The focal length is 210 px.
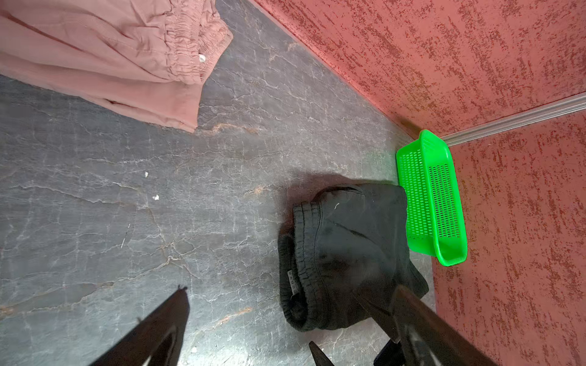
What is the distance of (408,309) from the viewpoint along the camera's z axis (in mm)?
83

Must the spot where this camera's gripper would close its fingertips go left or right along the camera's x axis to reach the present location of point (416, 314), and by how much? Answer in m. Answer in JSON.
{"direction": "right", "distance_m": 0.048}

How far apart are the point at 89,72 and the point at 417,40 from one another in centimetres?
60.6

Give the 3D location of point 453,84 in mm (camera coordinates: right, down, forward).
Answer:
(466, -258, 588)

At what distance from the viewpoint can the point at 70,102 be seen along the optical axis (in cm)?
22.6

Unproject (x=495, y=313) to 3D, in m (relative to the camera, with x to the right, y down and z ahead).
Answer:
(0.629, 0.379, 0.630)

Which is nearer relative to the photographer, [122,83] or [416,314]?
[416,314]

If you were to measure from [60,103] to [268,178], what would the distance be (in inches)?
10.36

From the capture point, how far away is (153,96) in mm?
254

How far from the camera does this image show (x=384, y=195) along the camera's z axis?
1.746ft

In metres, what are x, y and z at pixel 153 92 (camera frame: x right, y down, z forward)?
(-0.171, -0.104, 0.256)

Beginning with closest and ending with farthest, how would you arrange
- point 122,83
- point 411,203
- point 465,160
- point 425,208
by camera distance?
1. point 122,83
2. point 425,208
3. point 411,203
4. point 465,160

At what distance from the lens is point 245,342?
0.962 feet

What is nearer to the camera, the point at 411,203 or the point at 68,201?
the point at 68,201

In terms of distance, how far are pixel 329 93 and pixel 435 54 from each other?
10.75 inches

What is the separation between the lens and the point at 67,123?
221 mm

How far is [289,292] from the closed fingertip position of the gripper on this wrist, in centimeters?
27.0

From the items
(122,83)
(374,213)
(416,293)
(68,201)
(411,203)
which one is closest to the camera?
(68,201)

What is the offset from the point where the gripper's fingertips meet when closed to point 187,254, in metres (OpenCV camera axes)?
(-0.133, 0.038, 0.174)

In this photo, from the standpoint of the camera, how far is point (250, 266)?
317mm

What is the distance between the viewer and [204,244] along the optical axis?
28.3cm

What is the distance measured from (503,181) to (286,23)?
0.83 m

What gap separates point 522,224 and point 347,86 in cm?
66.9

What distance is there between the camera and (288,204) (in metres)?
0.38

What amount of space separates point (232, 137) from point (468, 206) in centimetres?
85.8

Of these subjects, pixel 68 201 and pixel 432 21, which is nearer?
pixel 68 201

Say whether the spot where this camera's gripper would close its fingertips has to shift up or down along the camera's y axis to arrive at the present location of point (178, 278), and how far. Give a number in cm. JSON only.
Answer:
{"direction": "down", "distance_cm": 6.2}
